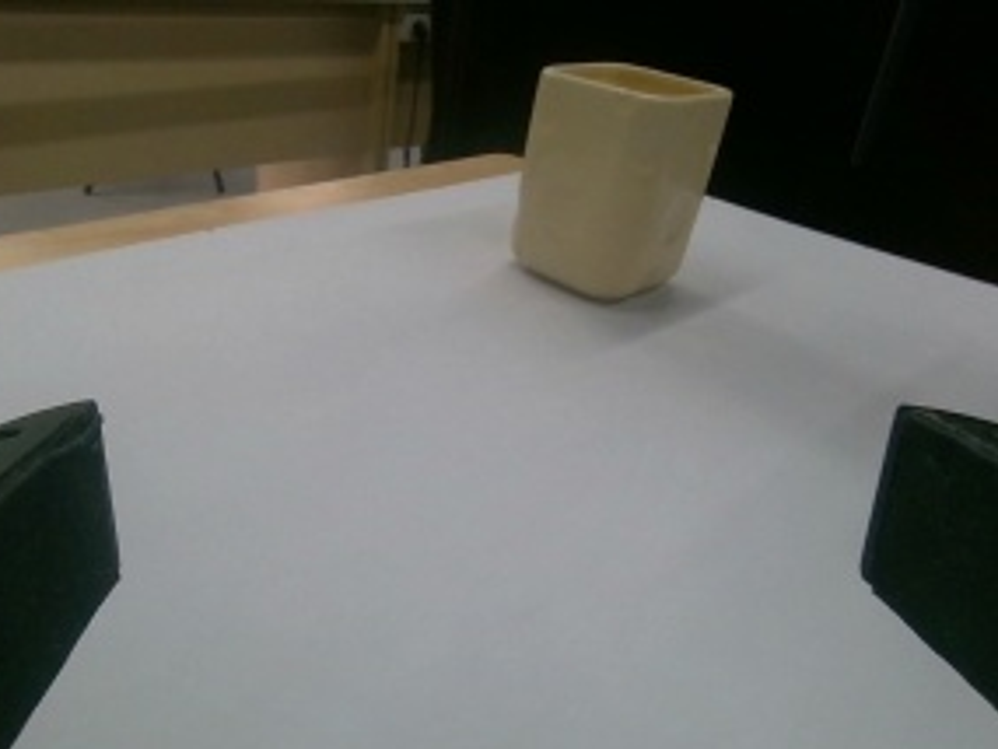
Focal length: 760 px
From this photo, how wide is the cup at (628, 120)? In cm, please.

9.5 cm

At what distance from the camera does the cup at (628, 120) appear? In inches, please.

14.6 in

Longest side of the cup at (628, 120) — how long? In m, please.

0.139 m

